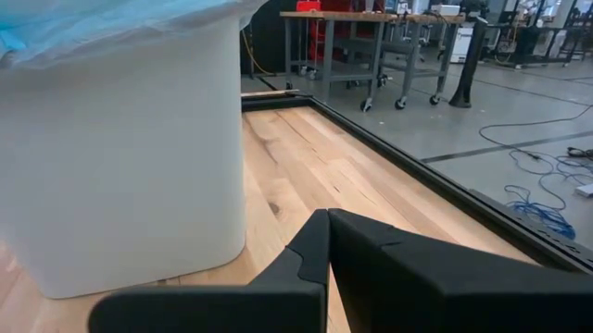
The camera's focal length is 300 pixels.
The camera's distance to the surface at (528, 249) comes out to 31.6 cm.
Taking depth into account, the surface at (38, 218) and the surface at (528, 249) are 44.7 cm apart.
The surface at (432, 126) lies at a distance from the surface at (107, 225) of about 319.1 cm.
